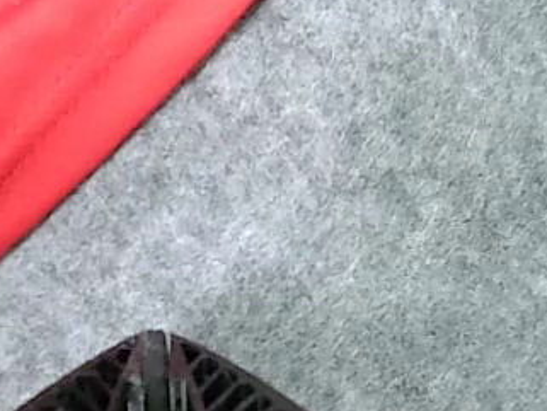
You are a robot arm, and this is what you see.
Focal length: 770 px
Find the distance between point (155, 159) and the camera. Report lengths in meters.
The depth is 0.157 meters.

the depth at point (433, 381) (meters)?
It's about 0.173 meters away.

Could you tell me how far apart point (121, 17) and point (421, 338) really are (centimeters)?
About 9.3 centimeters.

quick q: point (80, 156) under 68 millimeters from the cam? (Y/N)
N.

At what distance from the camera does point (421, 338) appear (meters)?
Point (421, 338) sits about 0.172 meters away.

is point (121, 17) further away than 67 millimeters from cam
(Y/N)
Y.

